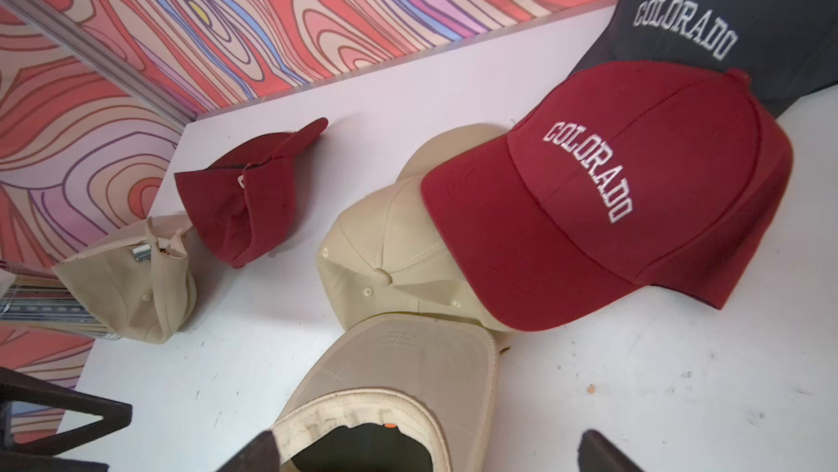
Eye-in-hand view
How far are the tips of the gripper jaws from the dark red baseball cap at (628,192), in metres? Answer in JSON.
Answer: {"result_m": 0.197}
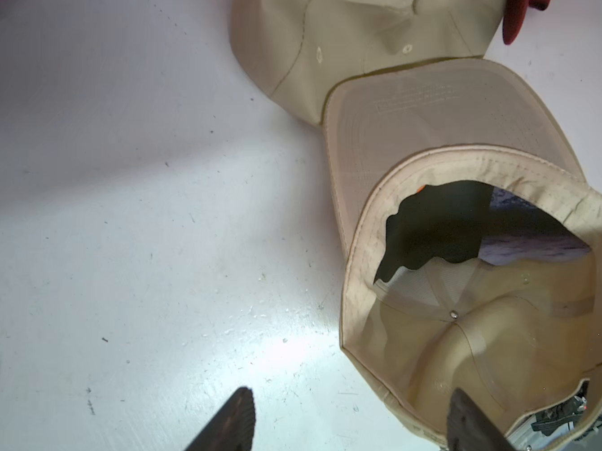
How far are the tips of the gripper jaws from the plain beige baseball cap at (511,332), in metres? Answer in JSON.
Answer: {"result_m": 0.189}
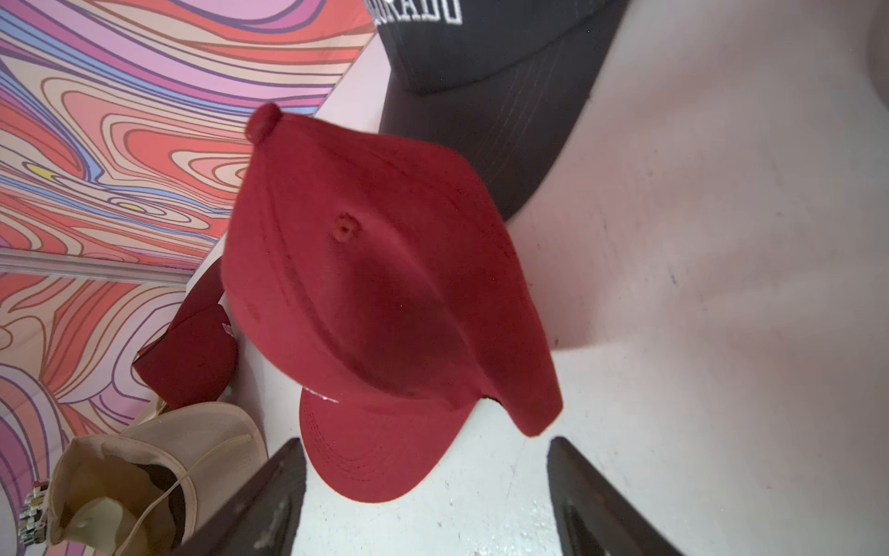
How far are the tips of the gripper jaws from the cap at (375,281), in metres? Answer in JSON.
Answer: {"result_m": 0.053}
